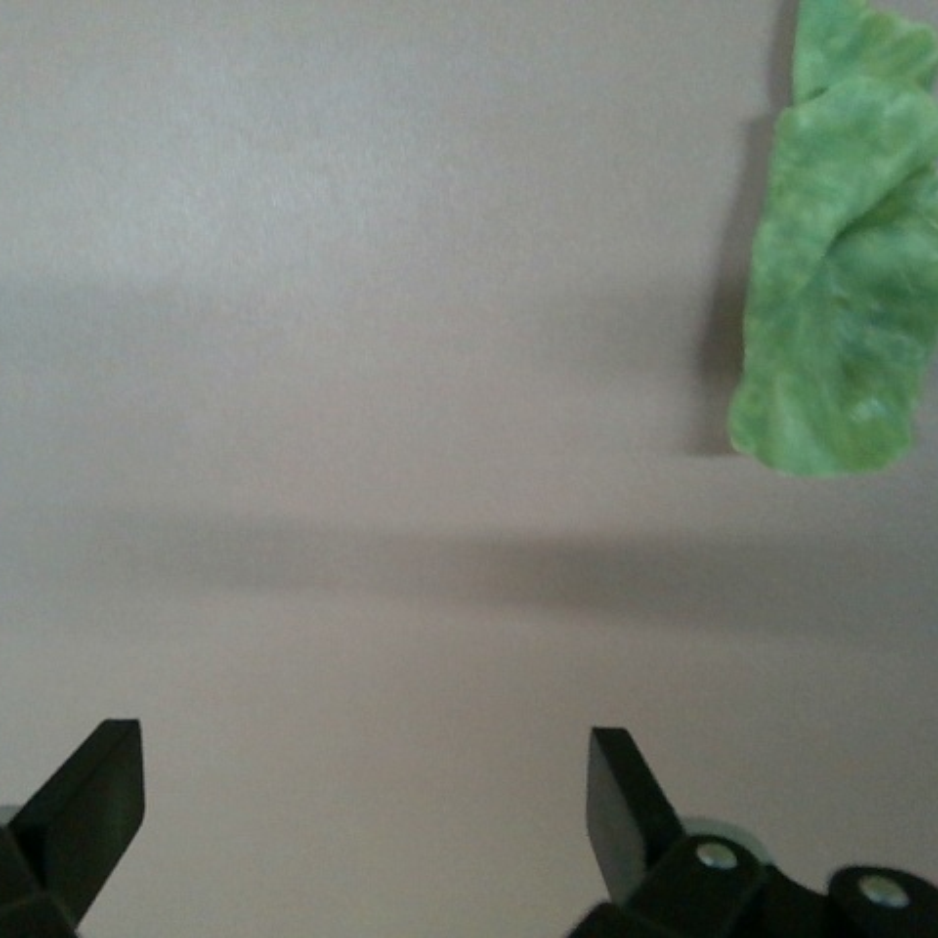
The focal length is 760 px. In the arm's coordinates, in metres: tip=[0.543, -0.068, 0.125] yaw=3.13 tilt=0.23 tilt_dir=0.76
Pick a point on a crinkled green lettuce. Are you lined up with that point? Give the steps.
Crinkled green lettuce: pixel (862, 255)
Where the gripper would land: (443, 555)
Error right in the picture ≈ 0.133 m
Error up in the picture ≈ 0.108 m
Picture right, in the arm's axes = (cos(yaw), sin(yaw)) = (cos(3.13), sin(3.13)) = (-1.000, 0.012)
Picture up, in the arm's axes = (-sin(yaw), cos(yaw)) = (-0.012, -1.000)
Move = error right × picture right + error up × picture up = 0.133 × (-1.000, 0.012) + 0.108 × (-0.012, -1.000) = (-0.134, -0.106) m
Goal = tip + move = (0.543, -0.068) + (-0.134, -0.106) = (0.409, -0.174) m
Distance to move = √((-0.134)² + (-0.106)²) = 0.171 m
Lined up (within 0.02 m)? 0.171 ≥ 0.02, so no
